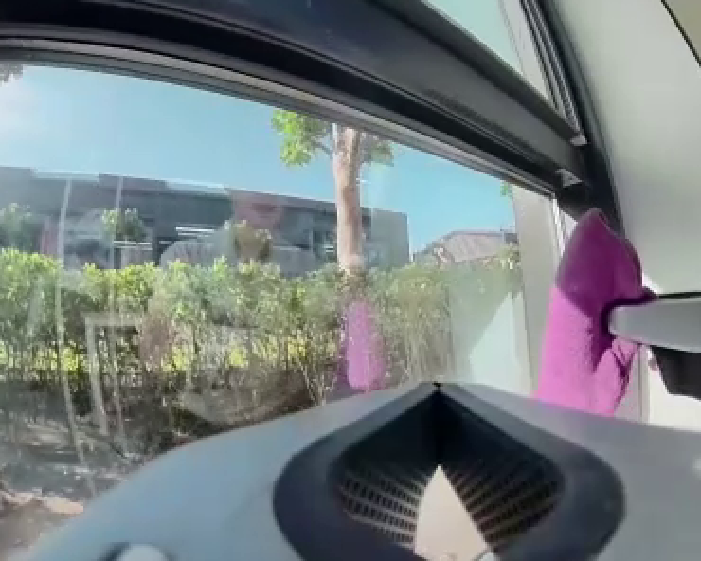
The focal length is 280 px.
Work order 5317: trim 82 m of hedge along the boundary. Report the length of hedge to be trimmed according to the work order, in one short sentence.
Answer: The work order calls for 82 m of hedge to be trimmed.
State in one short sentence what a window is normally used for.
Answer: A window lets in daylight and gives a view of the outside.
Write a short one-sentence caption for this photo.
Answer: A gripper holds a purple fabric item beside a window overlooking a sunny hedge and a tree.
Does the surface at x=251, y=243 lie beyond 50 cm of the camera? Reply YES or NO.
Answer: NO
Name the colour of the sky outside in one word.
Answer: Blue
